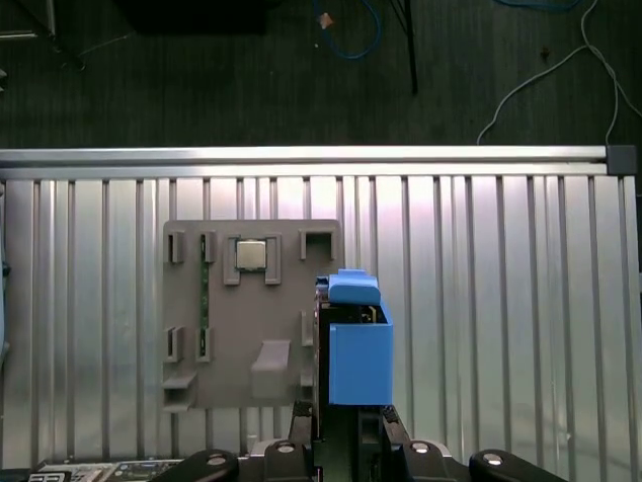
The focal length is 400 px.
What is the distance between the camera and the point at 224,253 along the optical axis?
45.8cm

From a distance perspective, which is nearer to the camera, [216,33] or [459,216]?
[459,216]

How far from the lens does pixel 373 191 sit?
19.30 inches

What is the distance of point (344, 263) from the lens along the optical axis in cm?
48.0

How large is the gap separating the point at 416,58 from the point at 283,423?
1.257 meters

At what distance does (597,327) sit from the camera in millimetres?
489

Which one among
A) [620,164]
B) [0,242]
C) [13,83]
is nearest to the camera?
[0,242]

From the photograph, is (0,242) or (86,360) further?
(86,360)

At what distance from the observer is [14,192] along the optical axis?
463 mm

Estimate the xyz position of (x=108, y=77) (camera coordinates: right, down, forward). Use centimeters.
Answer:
(-68.6, -52.9, 129.1)

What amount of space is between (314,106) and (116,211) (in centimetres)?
96.4

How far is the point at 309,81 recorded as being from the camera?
1319 mm

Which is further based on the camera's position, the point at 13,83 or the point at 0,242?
the point at 13,83

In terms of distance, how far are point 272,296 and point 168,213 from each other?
0.157m

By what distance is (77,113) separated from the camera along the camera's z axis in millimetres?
1281

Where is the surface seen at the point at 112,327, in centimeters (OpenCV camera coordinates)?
(-24.2, 10.1, 46.2)

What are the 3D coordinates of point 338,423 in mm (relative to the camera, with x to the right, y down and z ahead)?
(6, 58, 126)

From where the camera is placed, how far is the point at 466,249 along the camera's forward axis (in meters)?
0.487

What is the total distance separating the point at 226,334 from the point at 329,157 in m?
0.241

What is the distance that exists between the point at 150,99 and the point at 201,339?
1.105 metres

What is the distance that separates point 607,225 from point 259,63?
1140mm

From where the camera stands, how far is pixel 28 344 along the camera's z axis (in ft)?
1.499

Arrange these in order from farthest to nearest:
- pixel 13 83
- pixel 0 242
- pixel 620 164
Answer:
pixel 13 83 → pixel 620 164 → pixel 0 242
